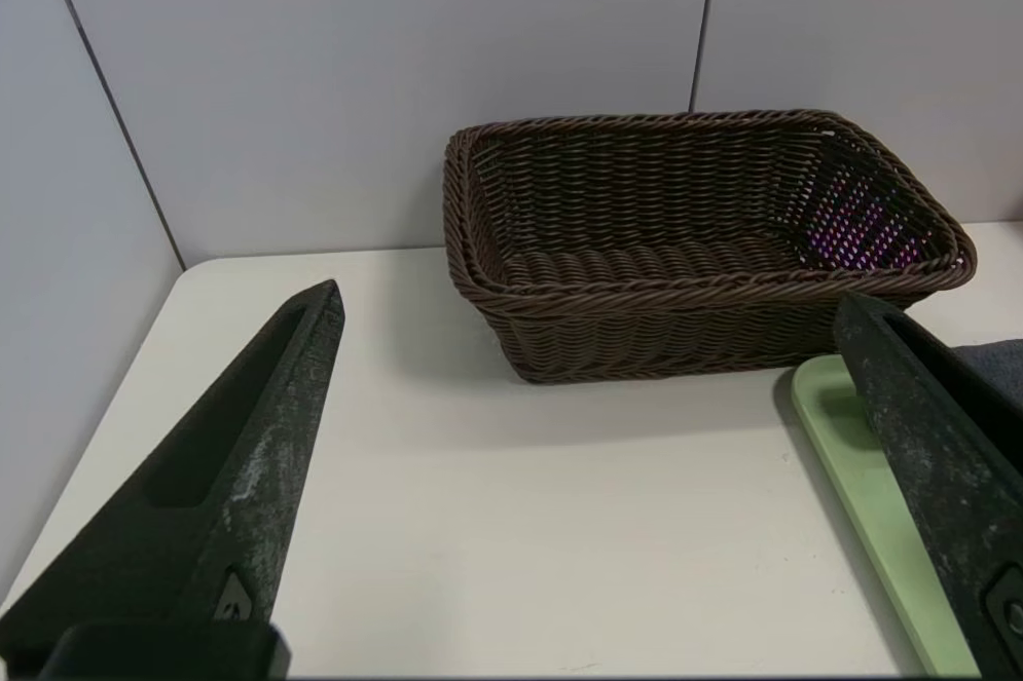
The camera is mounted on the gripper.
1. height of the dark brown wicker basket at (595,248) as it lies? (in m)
0.104 meters
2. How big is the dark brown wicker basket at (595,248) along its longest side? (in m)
0.294 meters
